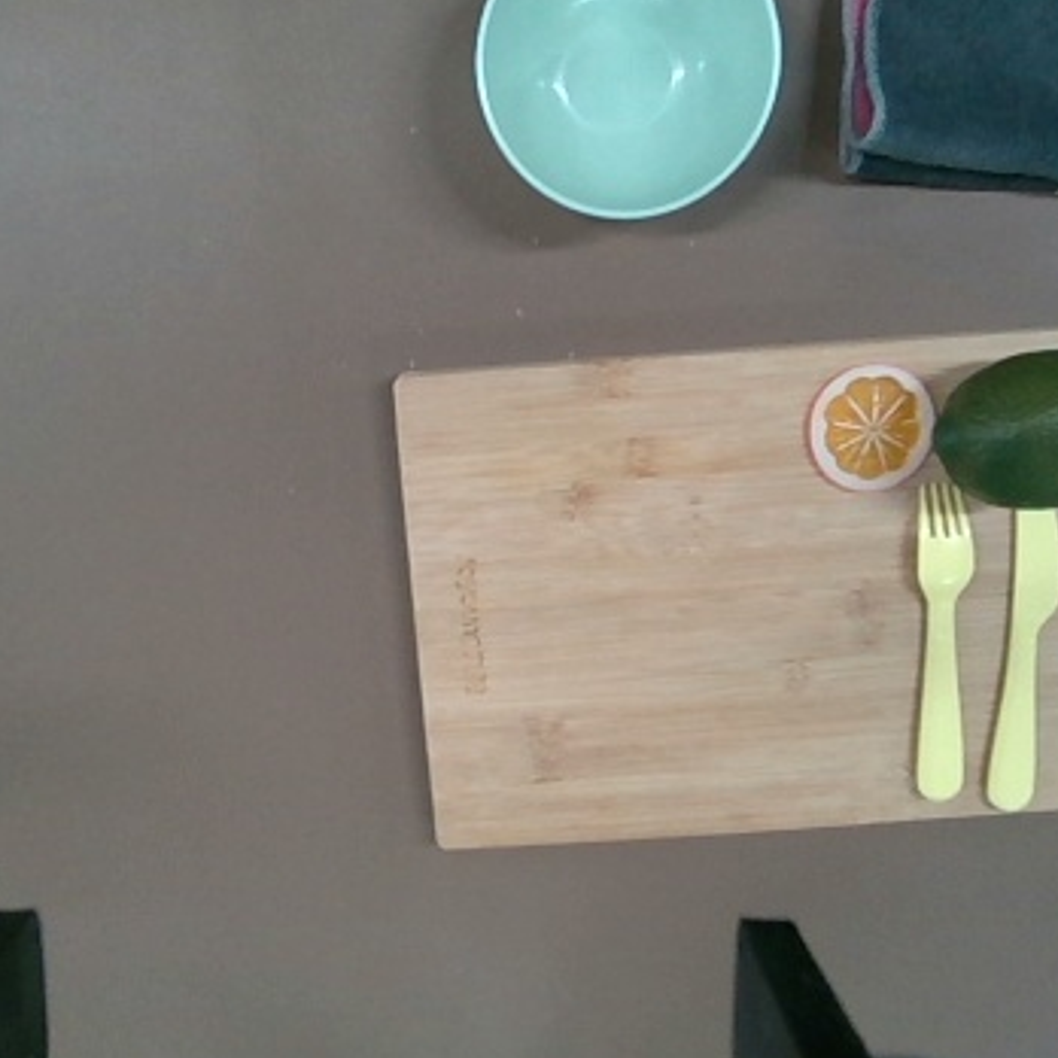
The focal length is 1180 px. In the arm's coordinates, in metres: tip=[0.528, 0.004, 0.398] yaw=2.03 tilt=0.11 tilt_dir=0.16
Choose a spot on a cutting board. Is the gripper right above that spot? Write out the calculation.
Cutting board: at (670, 627)
Spot straight below the gripper: (472, 465)
Offset right in the picture ≈ 0.092 m
Offset up in the picture ≈ -0.080 m
Picture right, in the arm's axes = (cos(yaw), sin(yaw)) = (cos(2.03), sin(2.03)) = (-0.443, 0.896)
Picture up, in the arm's axes = (-sin(yaw), cos(yaw)) = (-0.896, -0.443)
Move = offset right × picture right + offset up × picture up = 0.092 × (-0.443, 0.896) + (-0.080) × (-0.896, -0.443) = (0.031, 0.118) m
Target = tip + move = (0.528, 0.004) + (0.031, 0.118) = (0.559, 0.122) m
Distance to move = √(0.031² + 0.118²) = 0.122 m
Lined up (within 0.02 m)? 0.122 ≥ 0.02, so no
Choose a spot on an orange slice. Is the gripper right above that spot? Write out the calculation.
Orange slice: at (874, 414)
Spot straight below the gripper: (472, 465)
Offset right in the picture ≈ 0.181 m
Offset up in the picture ≈ 0.022 m
Picture right, in the arm's axes = (cos(yaw), sin(yaw)) = (cos(2.03), sin(2.03)) = (-0.443, 0.896)
Picture up, in the arm's axes = (-sin(yaw), cos(yaw)) = (-0.896, -0.443)
Move = offset right × picture right + offset up × picture up = 0.181 × (-0.443, 0.896) + 0.022 × (-0.896, -0.443) = (-0.100, 0.152) m
Target = tip + move = (0.528, 0.004) + (-0.100, 0.152) = (0.428, 0.156) m
Distance to move = √((-0.100)² + 0.152²) = 0.182 m
Lined up (within 0.02 m)? 0.182 ≥ 0.02, so no
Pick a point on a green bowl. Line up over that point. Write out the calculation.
Green bowl: at (630, 34)
Spot straight below the gripper: (472, 465)
Offset right in the picture ≈ 0.070 m
Offset up in the picture ≈ 0.184 m
Picture right, in the arm's axes = (cos(yaw), sin(yaw)) = (cos(2.03), sin(2.03)) = (-0.443, 0.896)
Picture up, in the arm's axes = (-sin(yaw), cos(yaw)) = (-0.896, -0.443)
Move = offset right × picture right + offset up × picture up = 0.070 × (-0.443, 0.896) + 0.184 × (-0.896, -0.443) = (-0.196, -0.019) m
Target = tip + move = (0.528, 0.004) + (-0.196, -0.019) = (0.332, -0.015) m
Distance to move = √((-0.196)² + (-0.019)²) = 0.197 m
Lined up before the move (within 0.02 m)? 0.197 ≥ 0.02, so no
